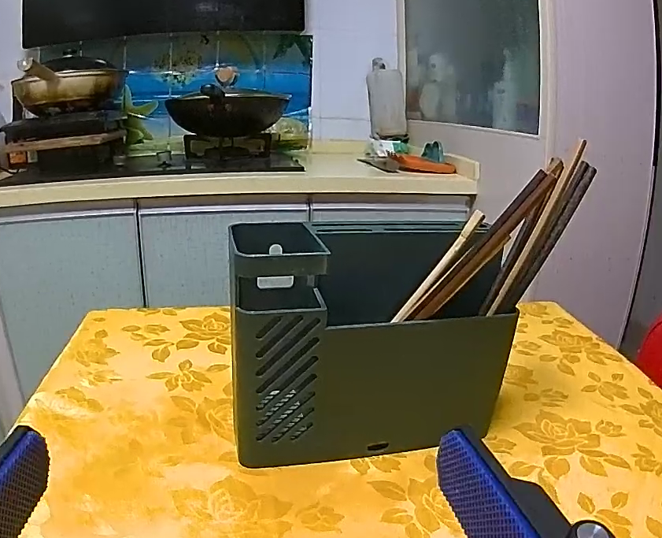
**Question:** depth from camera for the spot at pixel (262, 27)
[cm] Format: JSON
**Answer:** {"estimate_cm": 128.0}

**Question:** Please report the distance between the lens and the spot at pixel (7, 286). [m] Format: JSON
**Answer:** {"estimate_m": 0.933}

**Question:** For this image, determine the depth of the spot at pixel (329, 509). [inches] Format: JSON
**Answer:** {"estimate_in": 11.8}

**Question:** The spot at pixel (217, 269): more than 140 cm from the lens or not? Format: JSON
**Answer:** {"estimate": false}

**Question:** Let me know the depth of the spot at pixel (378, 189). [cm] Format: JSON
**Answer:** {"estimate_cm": 104.6}

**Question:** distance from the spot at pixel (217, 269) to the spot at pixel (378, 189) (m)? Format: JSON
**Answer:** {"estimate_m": 0.388}

